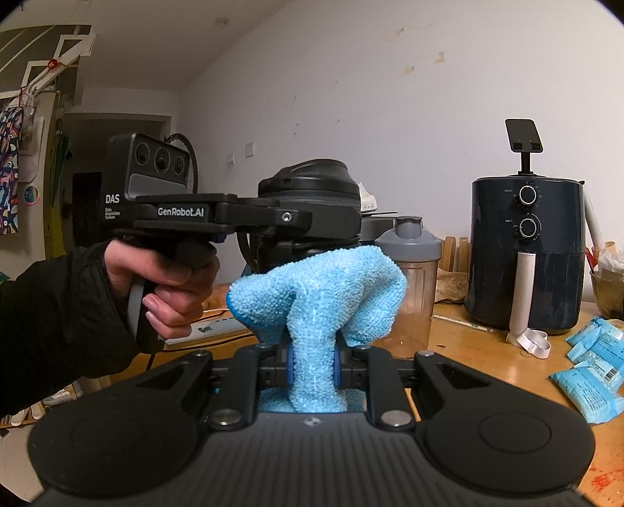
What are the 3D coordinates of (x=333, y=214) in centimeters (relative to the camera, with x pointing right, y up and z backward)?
(1.4, 2.8, -16.5)

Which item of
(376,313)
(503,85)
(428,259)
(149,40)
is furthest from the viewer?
(149,40)

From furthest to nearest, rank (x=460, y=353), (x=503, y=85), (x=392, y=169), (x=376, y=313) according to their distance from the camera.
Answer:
(x=392, y=169) > (x=503, y=85) > (x=460, y=353) > (x=376, y=313)

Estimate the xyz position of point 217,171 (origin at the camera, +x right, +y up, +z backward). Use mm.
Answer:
(-655, 646, -1900)

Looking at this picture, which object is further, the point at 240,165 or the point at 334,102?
the point at 240,165

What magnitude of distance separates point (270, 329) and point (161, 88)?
3.036 meters

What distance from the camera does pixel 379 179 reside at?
106.8cm

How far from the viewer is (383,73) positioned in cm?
96.7

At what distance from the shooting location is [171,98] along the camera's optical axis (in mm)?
2311

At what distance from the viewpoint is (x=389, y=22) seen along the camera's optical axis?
2.892ft

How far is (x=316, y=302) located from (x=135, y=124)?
126.53 inches

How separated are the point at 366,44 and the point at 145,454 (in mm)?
1400

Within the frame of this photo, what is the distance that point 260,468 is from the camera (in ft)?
0.136

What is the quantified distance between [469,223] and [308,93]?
0.971m

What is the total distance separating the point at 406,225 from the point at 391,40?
3.487 ft

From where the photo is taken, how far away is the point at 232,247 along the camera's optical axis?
1.818 meters

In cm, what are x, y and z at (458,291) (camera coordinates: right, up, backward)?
(38.3, -7.3, -67.7)

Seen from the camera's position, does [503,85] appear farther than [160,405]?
Yes

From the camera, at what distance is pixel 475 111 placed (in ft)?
2.497

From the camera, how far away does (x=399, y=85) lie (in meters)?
0.936

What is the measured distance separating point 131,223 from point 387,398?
18.6 cm

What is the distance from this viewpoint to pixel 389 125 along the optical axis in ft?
3.285
